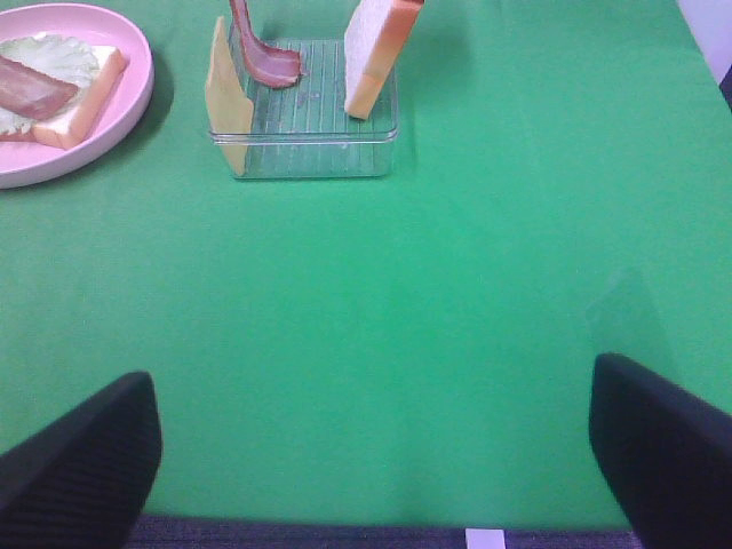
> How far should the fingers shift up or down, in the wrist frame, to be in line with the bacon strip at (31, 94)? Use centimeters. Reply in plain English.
In the gripper's frame, the bacon strip at (31, 94)'s up/down displacement from the approach line is 2.8 centimetres up.
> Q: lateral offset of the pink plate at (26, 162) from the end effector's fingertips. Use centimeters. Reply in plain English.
Measured sideways from the fingers, the position of the pink plate is 25.1 centimetres to the left.
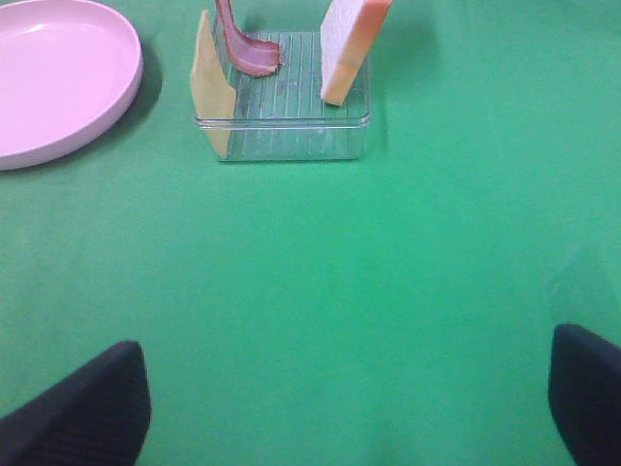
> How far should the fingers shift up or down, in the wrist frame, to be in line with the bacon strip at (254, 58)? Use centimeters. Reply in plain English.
In the gripper's frame, the bacon strip at (254, 58)'s up/down displacement from the approach line is 4.5 centimetres up.
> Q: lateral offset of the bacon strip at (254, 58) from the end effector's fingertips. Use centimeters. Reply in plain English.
Measured sideways from the fingers, the position of the bacon strip at (254, 58) is 7.3 centimetres to the left.
